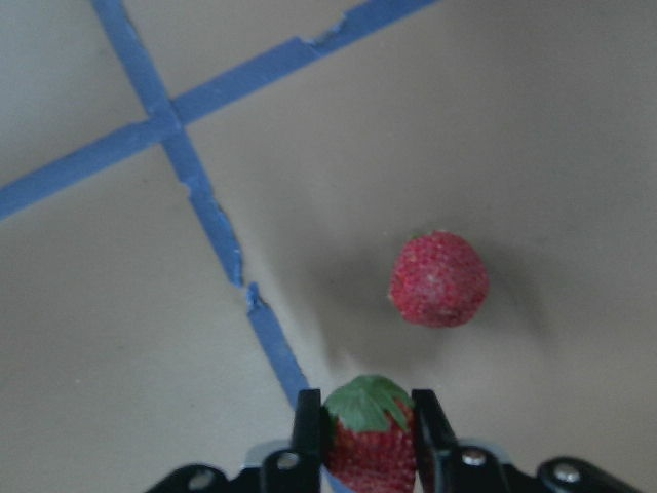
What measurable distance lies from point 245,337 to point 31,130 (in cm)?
12.3

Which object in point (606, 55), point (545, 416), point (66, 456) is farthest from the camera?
point (66, 456)

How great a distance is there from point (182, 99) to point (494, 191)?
12.7 cm

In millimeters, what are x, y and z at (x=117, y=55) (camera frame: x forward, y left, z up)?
(188, 84, 76)

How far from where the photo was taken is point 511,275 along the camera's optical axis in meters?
0.19

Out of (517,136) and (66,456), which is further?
(66,456)

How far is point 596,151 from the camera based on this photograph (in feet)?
0.59

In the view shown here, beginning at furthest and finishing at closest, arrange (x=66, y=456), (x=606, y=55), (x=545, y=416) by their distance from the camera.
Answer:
(x=66, y=456) > (x=545, y=416) > (x=606, y=55)

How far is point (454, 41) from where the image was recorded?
177mm

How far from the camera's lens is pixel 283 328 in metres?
0.20

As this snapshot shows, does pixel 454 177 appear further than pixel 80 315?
No

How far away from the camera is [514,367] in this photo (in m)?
0.19

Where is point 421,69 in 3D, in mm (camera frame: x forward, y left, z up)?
(180, -35, 68)

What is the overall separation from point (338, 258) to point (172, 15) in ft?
0.38

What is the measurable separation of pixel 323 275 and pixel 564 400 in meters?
0.11

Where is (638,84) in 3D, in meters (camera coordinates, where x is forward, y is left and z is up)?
(0.174, -0.113, 0.060)

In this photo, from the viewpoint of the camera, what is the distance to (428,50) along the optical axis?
0.18 metres

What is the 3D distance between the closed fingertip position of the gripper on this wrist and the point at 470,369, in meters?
0.06

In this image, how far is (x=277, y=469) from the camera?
0.360 feet

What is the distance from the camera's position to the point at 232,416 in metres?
0.21

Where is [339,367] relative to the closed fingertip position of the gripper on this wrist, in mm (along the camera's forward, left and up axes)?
(39, 8, 8)

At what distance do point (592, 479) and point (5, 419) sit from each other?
23.8cm

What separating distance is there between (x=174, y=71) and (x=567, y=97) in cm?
15.1

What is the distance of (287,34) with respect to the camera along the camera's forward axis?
0.596 ft

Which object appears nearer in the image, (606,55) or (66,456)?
(606,55)

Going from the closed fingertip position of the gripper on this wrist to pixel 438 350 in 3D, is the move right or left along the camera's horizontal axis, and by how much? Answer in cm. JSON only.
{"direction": "right", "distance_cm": 3.2}

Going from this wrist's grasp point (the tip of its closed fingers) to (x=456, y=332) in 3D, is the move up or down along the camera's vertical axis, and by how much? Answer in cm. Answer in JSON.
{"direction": "up", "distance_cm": 2.4}
